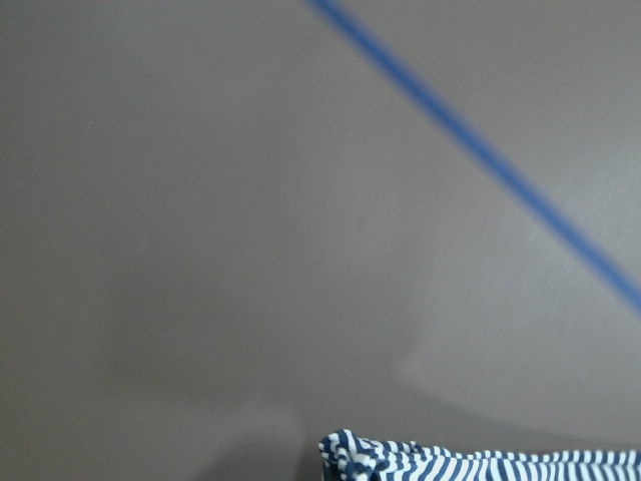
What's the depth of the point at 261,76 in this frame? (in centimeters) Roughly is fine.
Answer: Close to 22 centimeters.
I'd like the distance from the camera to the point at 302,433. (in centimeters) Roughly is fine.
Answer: It's about 19 centimeters away.
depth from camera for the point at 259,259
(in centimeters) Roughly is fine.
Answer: I'd say 20 centimeters.
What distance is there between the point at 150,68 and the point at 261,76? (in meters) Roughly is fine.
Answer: approx 0.05 meters
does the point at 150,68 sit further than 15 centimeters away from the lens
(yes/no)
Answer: Yes.
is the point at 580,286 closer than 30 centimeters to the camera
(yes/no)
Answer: Yes.
